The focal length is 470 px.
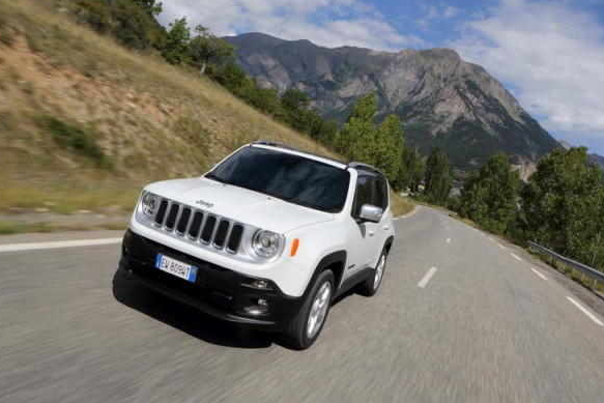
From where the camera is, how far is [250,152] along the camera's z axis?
5445 mm

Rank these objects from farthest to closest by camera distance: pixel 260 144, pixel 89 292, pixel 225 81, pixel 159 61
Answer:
pixel 225 81 → pixel 159 61 → pixel 260 144 → pixel 89 292

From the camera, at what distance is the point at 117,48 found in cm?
1838

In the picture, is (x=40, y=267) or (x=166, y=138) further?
(x=166, y=138)

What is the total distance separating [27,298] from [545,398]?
4.59 meters

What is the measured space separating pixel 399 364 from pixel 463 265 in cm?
842

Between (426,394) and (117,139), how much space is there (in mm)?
10268

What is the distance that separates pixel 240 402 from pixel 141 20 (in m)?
39.9

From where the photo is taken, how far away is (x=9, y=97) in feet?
30.9

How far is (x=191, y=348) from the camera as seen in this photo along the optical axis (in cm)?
369

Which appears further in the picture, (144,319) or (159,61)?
(159,61)

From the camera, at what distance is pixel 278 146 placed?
5559 millimetres

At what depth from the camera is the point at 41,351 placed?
3.10 metres

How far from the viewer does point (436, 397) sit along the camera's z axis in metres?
3.79

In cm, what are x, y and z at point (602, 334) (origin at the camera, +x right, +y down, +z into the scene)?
(474, 209, 742)

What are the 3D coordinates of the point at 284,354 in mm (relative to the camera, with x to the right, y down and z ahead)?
(-152, 1317, 4032)

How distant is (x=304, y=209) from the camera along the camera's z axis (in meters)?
4.42

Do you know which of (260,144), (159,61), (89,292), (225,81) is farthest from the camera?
(225,81)

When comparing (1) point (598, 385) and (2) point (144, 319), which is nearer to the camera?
(2) point (144, 319)

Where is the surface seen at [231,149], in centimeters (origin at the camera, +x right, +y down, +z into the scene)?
(-264, -195, 1746)

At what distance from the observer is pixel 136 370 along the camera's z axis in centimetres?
316

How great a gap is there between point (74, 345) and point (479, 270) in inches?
411

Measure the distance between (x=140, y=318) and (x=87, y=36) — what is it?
48.6 ft
